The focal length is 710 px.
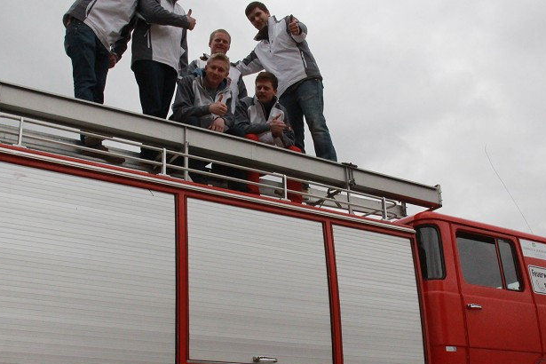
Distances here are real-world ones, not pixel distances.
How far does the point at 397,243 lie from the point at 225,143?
1819mm

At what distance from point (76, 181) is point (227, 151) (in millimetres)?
1448

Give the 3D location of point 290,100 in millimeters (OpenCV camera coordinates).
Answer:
(211, -955, 8490)

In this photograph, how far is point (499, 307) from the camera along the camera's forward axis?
673 centimetres

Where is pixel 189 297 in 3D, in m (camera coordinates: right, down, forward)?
(-0.58, 0.80, 4.86)

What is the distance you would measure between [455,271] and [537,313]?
3.84 ft

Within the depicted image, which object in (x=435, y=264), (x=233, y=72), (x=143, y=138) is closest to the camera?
(x=143, y=138)

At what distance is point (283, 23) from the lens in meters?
8.49

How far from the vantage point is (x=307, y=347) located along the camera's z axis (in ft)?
17.4

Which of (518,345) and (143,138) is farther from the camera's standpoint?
(518,345)

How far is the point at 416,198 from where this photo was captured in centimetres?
712

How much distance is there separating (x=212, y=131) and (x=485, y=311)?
3.06 metres

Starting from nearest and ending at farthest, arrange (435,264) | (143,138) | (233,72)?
(143,138) → (435,264) → (233,72)

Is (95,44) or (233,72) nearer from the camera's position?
(95,44)

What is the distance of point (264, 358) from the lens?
5.02 meters

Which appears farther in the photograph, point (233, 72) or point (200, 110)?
point (233, 72)

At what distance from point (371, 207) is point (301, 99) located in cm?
209

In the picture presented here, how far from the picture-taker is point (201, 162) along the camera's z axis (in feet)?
19.6

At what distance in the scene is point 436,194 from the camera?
24.0ft

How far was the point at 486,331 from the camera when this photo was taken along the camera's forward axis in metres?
6.47

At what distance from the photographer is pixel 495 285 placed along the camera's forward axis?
6905 millimetres

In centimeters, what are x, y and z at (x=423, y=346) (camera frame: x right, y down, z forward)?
(132, 143, 609)

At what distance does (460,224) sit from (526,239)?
1.05m
